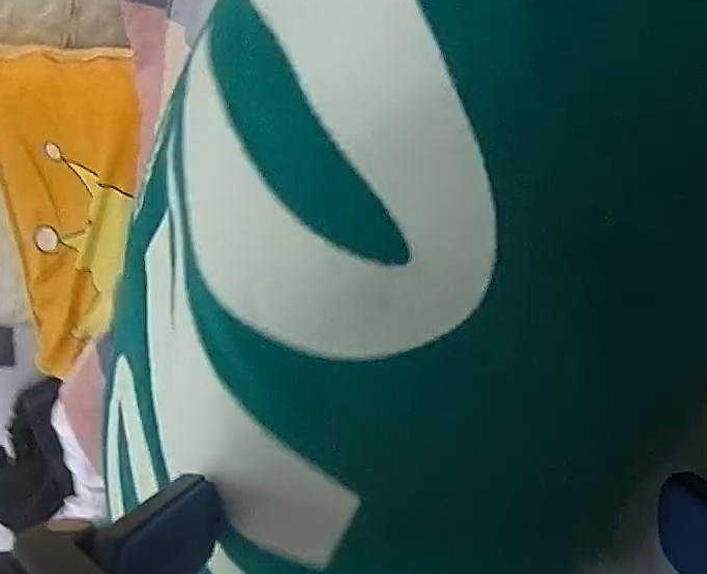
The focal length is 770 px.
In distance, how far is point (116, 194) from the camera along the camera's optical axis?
1.035 metres

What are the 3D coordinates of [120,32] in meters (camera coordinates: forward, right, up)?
(1.112, -0.369, 0.394)

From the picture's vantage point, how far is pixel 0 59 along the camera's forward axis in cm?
104.2

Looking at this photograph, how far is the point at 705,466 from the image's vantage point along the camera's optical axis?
0.455 ft

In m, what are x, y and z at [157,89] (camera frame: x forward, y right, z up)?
(0.818, -0.221, 0.220)

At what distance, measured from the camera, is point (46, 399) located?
159.5cm

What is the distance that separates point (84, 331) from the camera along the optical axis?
1.207 metres

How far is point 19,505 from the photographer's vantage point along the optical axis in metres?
1.499

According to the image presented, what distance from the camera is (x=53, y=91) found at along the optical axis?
1.035m

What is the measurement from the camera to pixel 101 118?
1.019 m

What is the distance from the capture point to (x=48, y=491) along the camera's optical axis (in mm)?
1496

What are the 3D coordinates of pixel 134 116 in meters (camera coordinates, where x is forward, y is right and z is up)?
(1.001, -0.302, 0.232)
